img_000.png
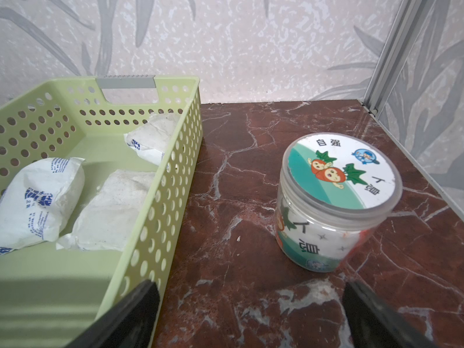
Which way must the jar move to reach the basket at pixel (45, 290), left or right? Left.
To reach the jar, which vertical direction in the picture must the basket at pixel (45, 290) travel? Up.
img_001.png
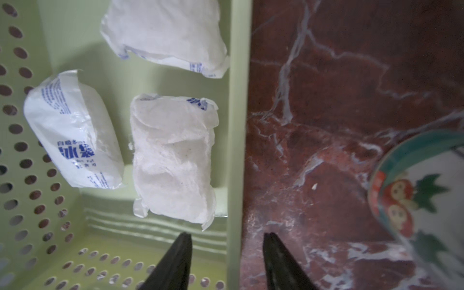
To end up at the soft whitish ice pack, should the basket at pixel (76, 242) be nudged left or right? Right.
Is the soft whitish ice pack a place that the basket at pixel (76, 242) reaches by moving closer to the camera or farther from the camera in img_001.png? Closer.
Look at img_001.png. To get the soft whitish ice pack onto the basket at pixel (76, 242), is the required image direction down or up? Down.
